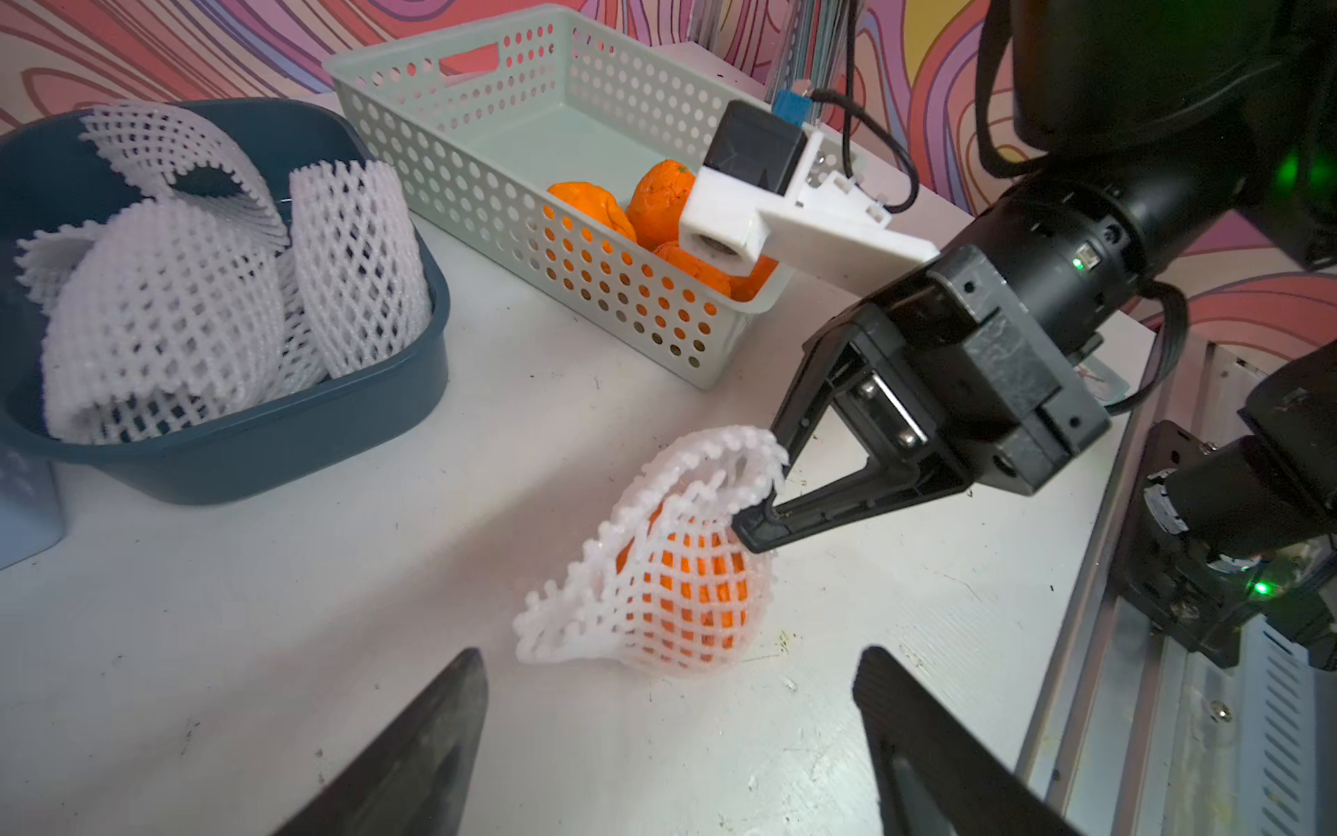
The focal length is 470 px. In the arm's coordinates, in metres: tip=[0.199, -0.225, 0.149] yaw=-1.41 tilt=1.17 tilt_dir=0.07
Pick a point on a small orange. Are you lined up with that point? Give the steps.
Small orange: pixel (695, 586)
Going straight down, the gripper lands at: (603, 751)
Offset right in the picture ≈ 0.022 m
Offset up in the picture ≈ 0.040 m
Picture right, in the arm's axes = (cos(yaw), sin(yaw)) = (cos(-1.41), sin(-1.41)) = (0.160, -0.987)
Picture up, in the arm's axes = (-sin(yaw), cos(yaw)) = (0.987, 0.160)
Move = offset right · picture right + offset up · picture up = 0.022 · (0.160, -0.987) + 0.040 · (0.987, 0.160) = (0.043, -0.015) m
Goal = tip + move = (0.199, -0.225) + (0.043, -0.015) = (0.242, -0.240) m
Length of the move = √(0.043² + (-0.015)²) = 0.046 m
Lined up (within 0.02 m)? 0.046 ≥ 0.02, so no
